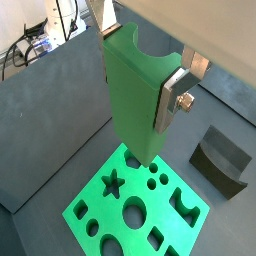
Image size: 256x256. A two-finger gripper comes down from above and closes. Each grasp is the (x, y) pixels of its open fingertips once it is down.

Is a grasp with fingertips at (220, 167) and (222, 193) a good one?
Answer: Yes

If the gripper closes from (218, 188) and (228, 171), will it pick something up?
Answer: Yes

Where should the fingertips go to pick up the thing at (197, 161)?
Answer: [[214, 187], [225, 170]]

